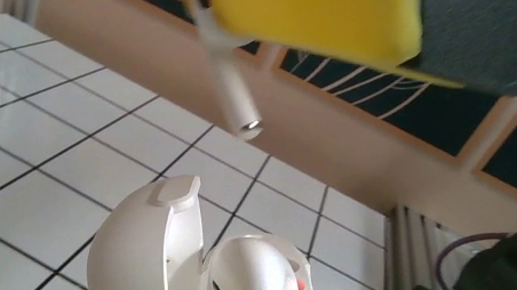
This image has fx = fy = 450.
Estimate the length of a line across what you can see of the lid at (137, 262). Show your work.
True size ≈ 1.9 cm
Edge pixels: (87, 262), (201, 262)
Size in pixels = 201 - 87 = 114 px
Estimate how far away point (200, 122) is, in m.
0.70
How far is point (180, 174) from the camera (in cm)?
56.3
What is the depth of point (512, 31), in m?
0.09
